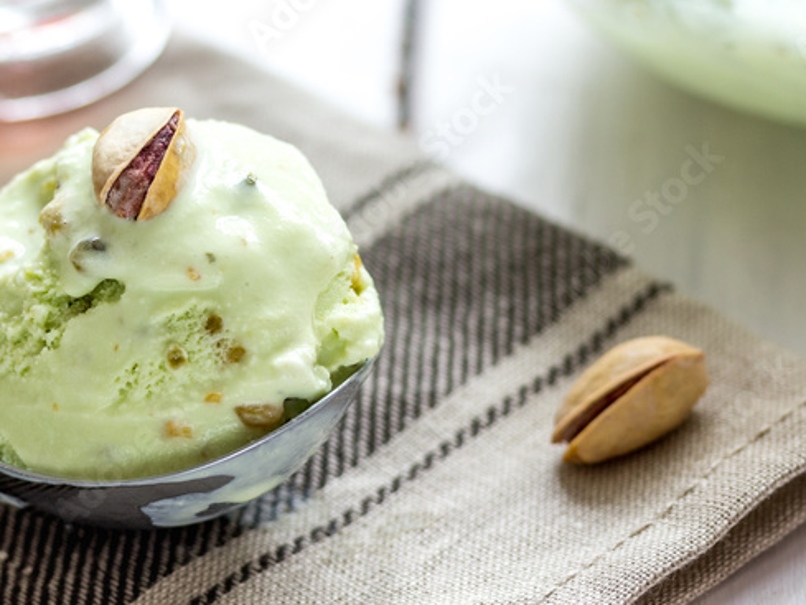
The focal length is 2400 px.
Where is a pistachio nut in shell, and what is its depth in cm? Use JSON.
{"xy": [630, 398], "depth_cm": 28.6}
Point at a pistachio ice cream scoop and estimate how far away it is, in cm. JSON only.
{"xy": [152, 300], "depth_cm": 27.0}
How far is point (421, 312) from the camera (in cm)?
31.6
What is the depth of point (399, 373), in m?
0.31
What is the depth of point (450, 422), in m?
0.30
